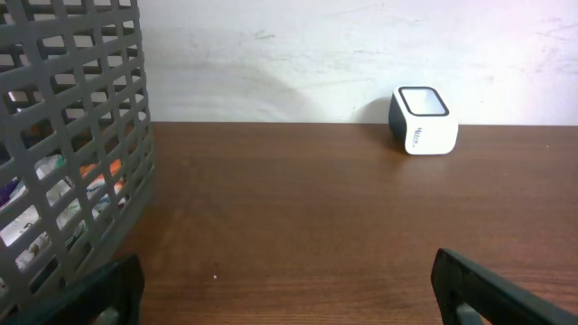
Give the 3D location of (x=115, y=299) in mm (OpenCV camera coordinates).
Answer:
(-49, 39, 82)

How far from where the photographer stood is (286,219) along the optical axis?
14.56 inches

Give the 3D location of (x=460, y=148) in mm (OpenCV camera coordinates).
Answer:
(318, -27, 544)

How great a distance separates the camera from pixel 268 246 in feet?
1.089

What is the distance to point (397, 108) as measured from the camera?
1.745 ft

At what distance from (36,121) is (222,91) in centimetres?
47.1

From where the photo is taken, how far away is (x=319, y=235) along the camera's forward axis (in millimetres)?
349

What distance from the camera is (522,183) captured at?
0.447m

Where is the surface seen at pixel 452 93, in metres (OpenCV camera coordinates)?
(0.337, -0.144, 0.602)

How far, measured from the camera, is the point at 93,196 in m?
0.218

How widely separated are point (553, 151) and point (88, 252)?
28.40 inches

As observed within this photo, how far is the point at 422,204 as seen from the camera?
0.401 m

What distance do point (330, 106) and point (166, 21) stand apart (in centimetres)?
35.4

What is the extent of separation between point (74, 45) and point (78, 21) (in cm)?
2.1

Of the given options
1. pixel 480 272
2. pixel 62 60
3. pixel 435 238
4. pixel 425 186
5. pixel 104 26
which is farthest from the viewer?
pixel 425 186

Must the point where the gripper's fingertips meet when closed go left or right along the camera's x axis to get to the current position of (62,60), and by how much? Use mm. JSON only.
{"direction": "left", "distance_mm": 133}

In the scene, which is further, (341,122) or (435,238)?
(341,122)

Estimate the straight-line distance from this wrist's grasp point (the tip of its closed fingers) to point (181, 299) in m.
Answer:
0.225

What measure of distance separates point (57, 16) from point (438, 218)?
420mm

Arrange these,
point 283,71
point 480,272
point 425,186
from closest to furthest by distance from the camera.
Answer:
point 480,272
point 425,186
point 283,71

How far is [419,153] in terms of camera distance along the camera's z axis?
0.511m

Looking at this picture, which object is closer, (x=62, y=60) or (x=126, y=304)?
(x=126, y=304)

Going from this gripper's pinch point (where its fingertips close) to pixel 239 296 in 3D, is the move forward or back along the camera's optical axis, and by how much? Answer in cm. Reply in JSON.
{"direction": "forward", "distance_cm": 18.1}

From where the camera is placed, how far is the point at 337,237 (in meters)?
0.345

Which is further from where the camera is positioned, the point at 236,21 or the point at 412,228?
the point at 236,21

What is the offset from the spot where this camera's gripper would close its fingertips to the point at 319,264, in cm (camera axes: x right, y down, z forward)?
(3.2, 7.4, 21.6)

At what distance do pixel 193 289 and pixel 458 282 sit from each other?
262 mm
